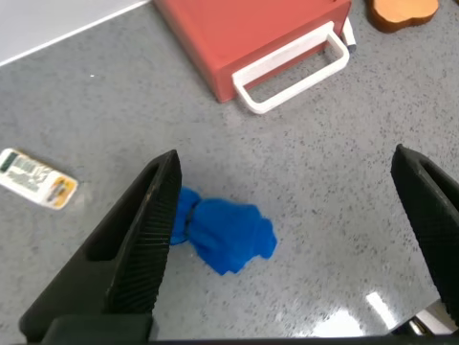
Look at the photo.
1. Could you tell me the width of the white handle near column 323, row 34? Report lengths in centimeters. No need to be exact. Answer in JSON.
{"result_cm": 6}
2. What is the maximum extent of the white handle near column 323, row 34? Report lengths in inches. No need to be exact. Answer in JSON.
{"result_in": 6}
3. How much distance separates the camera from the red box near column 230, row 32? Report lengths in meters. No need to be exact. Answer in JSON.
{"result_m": 0.37}
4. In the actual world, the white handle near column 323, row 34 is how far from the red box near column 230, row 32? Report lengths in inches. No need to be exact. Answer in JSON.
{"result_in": 5}
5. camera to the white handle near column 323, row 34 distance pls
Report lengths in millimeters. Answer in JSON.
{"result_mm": 398}
